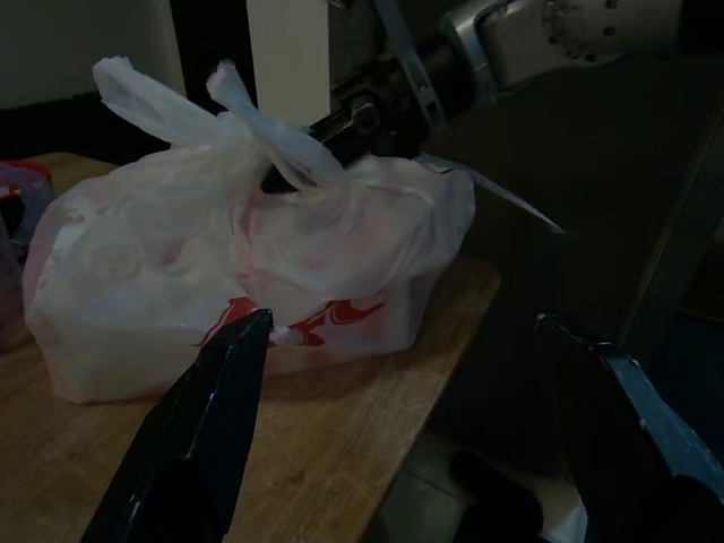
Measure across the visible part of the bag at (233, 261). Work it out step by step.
Real size: about 23.7 cm
Edge pixels: (57, 199), (418, 327)
Size in pixels = sqrt((418 - 57)^2 + (327 - 199)^2) = 383 px
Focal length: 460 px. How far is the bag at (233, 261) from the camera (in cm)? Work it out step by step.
Distance = focal length * real size / size in pixels = 460 * 23.7 / 383 = 28.5 cm
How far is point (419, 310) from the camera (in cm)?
30.7
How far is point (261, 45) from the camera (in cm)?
74.4
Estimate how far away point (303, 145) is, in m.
0.239
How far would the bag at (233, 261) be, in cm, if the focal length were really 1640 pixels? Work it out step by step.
Distance = focal length * real size / size in pixels = 1640 * 23.7 / 383 = 101.5 cm
